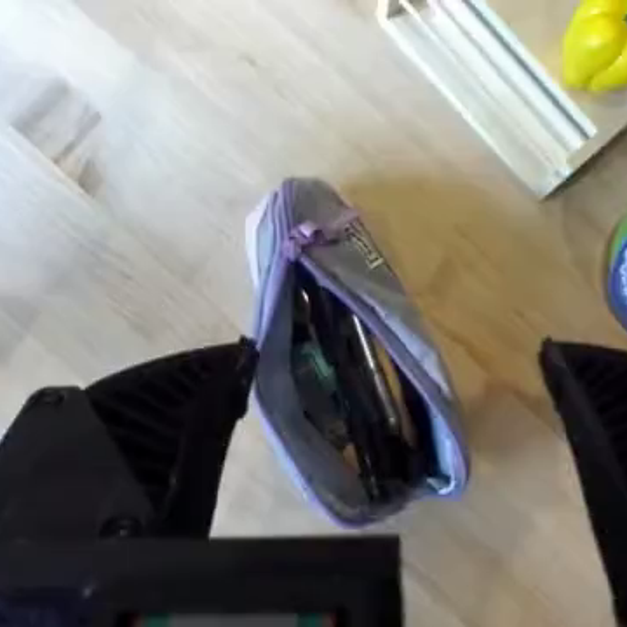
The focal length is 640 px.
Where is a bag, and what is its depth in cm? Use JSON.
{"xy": [317, 258], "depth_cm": 34.4}
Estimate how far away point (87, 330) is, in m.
0.427
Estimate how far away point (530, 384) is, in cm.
45.0
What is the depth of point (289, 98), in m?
0.465
